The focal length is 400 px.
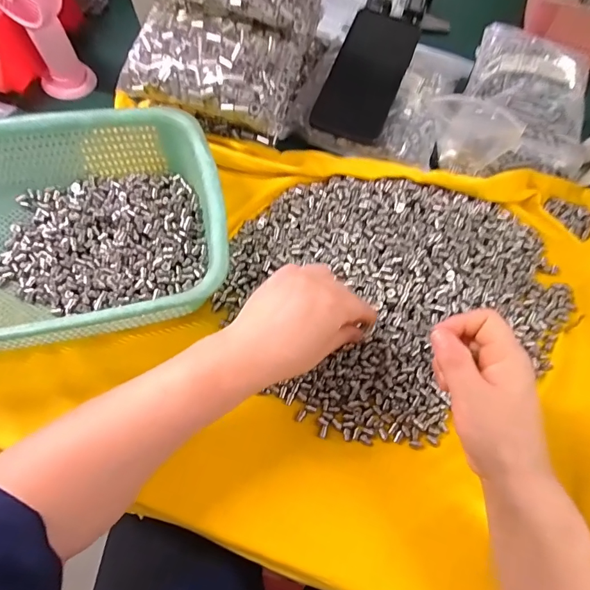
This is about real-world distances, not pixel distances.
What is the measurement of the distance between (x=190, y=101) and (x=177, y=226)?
0.122m

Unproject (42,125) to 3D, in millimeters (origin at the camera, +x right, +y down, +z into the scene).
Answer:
(-237, -158, 402)

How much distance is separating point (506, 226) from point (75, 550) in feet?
1.561

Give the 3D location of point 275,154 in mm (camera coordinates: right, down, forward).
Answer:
(-20, -152, 452)

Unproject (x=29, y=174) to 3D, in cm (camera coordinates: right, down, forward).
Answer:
(-26.8, -12.0, 42.9)

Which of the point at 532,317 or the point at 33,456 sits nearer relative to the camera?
the point at 33,456

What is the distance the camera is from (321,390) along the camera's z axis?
0.350m

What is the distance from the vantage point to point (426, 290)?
14.85 inches

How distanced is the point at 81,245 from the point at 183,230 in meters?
0.097

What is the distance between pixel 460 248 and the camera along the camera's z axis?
393 millimetres

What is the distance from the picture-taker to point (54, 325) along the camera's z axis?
0.307 meters

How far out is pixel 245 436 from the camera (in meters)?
0.325

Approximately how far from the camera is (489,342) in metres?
0.258

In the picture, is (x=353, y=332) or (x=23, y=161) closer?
(x=353, y=332)

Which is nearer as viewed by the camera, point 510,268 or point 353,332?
point 353,332

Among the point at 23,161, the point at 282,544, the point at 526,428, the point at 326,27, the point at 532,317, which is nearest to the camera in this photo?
the point at 526,428

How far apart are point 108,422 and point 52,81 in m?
0.470

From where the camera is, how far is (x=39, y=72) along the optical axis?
20.60 inches

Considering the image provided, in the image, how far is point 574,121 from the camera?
17.22 inches

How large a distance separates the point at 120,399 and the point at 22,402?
0.482ft

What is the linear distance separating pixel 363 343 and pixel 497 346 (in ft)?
0.425

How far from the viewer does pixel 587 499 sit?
303 mm

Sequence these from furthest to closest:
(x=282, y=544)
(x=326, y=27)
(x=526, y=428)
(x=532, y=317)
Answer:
(x=326, y=27), (x=532, y=317), (x=282, y=544), (x=526, y=428)
